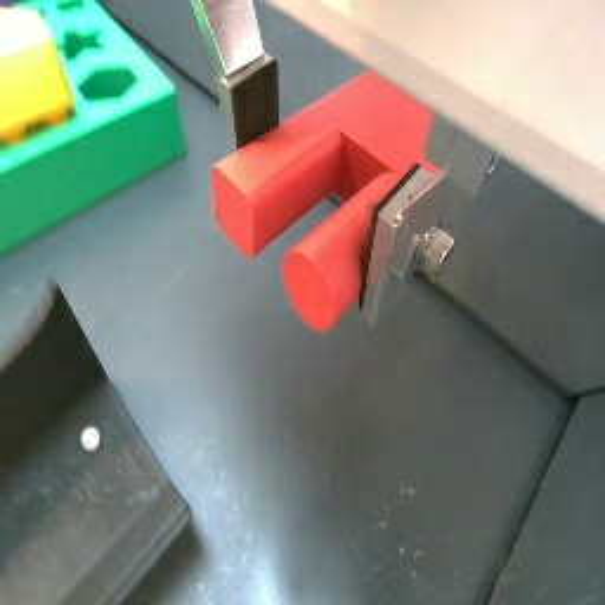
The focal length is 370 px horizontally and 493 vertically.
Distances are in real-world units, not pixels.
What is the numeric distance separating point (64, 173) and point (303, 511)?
0.27 metres

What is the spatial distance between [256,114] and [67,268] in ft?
0.71

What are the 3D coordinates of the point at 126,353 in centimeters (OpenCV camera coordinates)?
(-11.6, 2.6, 25.1)

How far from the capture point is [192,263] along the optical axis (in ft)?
0.96

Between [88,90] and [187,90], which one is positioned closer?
[88,90]

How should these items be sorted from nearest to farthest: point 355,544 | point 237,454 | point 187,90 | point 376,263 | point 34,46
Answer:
point 376,263, point 355,544, point 237,454, point 34,46, point 187,90

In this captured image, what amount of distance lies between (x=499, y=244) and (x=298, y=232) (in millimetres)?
150

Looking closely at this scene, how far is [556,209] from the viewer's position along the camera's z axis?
23.6 centimetres

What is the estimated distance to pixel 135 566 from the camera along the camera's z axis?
15.7cm

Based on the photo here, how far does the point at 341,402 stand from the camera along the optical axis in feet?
0.78

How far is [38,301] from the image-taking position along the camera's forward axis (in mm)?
270

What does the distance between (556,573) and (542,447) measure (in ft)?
0.22

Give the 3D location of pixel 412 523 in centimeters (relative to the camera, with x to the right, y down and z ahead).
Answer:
(6.5, 9.2, 20.3)

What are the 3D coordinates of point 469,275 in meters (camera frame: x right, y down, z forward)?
(0.125, -0.015, 0.264)

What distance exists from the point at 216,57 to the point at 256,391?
0.501 ft

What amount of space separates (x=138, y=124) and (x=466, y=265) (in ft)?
0.92

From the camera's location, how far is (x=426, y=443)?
8.86 inches

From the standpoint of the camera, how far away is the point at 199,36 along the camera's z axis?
16.22 inches

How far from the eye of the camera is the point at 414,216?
10.6 centimetres

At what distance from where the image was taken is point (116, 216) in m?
0.32

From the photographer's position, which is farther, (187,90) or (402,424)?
(187,90)

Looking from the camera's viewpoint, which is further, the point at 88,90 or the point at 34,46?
the point at 88,90

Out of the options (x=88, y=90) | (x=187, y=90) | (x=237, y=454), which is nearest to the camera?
(x=237, y=454)
